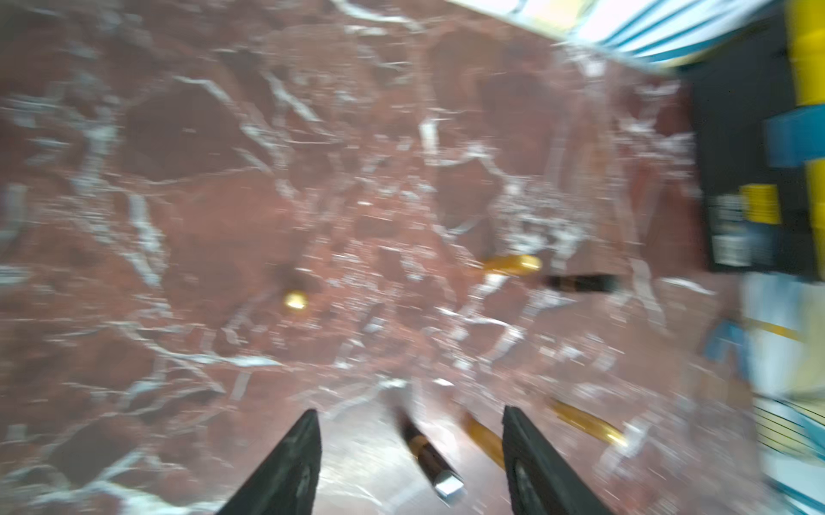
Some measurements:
Fingertips: closer than 10 cm to the marble? Yes or no?
no
